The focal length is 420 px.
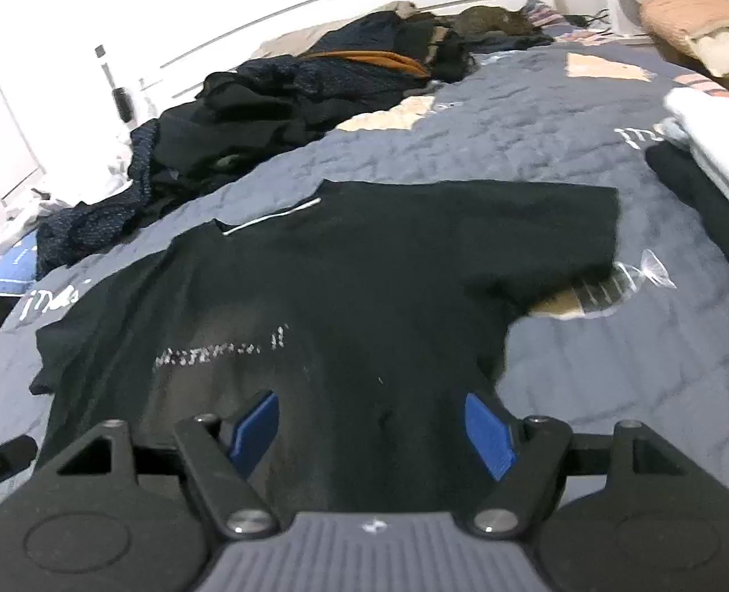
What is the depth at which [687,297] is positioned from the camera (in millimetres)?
266

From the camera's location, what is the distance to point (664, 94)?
566 mm

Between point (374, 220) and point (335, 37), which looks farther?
point (335, 37)

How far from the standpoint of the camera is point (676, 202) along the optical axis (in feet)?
1.16

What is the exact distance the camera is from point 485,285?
33.3 cm

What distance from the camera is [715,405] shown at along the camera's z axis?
7.76 inches

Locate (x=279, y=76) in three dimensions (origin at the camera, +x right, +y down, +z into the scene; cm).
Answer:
(-19.0, -48.6, 82.8)

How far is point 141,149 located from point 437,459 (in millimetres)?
878

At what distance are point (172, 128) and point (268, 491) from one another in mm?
782

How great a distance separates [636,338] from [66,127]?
2611 millimetres

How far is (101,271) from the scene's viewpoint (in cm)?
68.0

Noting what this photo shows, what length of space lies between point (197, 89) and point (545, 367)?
189.7cm

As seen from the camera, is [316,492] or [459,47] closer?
[316,492]

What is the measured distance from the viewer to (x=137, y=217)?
76.3 cm

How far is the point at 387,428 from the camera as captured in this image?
259 mm

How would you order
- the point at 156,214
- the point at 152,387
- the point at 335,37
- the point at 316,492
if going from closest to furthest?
the point at 316,492, the point at 152,387, the point at 156,214, the point at 335,37

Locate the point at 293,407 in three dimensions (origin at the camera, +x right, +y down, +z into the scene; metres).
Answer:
(-0.054, 0.084, 0.308)

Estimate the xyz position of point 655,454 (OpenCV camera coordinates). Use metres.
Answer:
(0.061, 0.033, 0.068)

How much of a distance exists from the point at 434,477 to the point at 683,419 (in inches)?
6.56

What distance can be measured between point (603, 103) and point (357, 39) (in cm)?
58.9

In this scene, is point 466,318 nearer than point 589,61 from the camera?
Yes

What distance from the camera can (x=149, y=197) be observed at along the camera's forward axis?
0.78 m

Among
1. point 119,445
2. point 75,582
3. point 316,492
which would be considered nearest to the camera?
point 75,582
